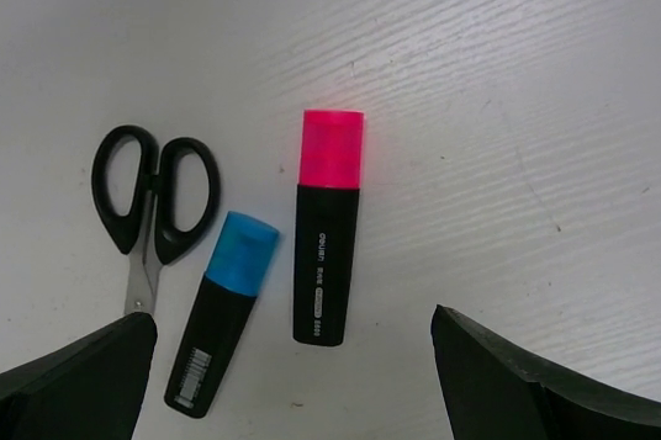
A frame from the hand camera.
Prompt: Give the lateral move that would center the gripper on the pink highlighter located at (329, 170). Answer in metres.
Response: right by 0.014m

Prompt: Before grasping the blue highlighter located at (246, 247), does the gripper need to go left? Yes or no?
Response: yes

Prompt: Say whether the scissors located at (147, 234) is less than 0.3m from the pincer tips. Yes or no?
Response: yes

